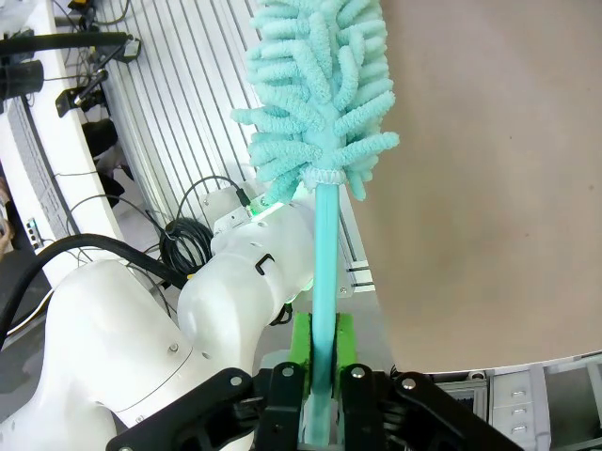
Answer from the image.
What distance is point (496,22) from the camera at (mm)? about 218 mm
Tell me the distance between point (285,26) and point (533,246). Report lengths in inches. about 12.2 in
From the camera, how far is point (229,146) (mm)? about 538 mm
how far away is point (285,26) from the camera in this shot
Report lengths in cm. about 12.4 cm
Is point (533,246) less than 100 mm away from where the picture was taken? no
